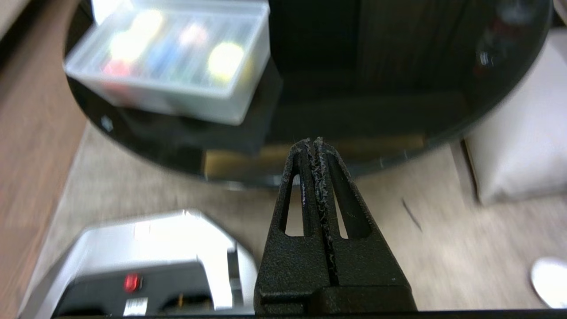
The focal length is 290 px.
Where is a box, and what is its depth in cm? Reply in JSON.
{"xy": [172, 58], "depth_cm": 41.3}
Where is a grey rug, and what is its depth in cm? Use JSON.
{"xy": [465, 257], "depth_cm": 66.4}
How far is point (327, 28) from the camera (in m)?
0.483
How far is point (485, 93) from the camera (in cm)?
39.4
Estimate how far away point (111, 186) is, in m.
0.922
